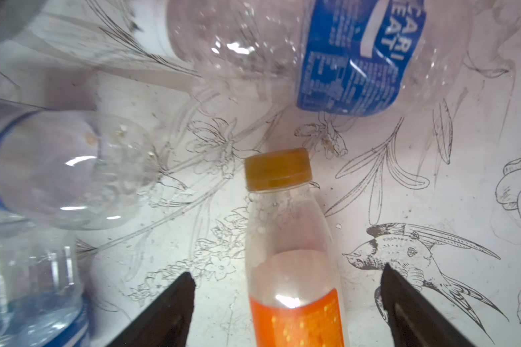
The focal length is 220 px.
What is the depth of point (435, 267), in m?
0.179
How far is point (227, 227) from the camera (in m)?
0.171
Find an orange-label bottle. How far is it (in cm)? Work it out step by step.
Location: (299, 334)
Opposite edges: (255, 334), (341, 324)
Size in pixels = sqrt((341 - 255)^2 + (334 - 324)^2) = 87 px
True size: about 5.0 cm
Depth = focal length * true size / size in pixels = 220 * 5.0 / 87 = 12.6 cm
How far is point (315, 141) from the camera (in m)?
0.163
